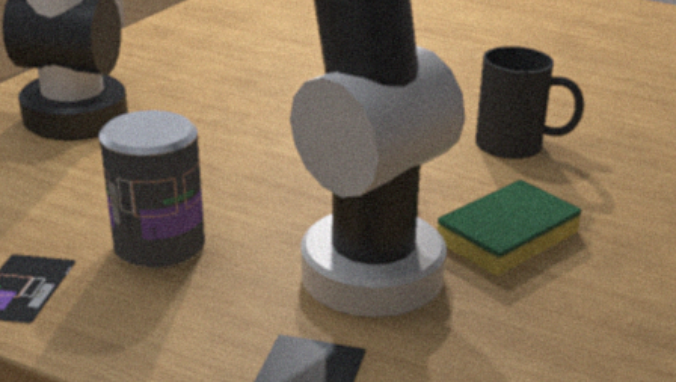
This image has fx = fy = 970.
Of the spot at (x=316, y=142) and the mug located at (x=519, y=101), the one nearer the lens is the spot at (x=316, y=142).
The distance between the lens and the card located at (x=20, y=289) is seventy-eight centimetres.
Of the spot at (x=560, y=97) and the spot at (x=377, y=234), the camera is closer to the spot at (x=377, y=234).
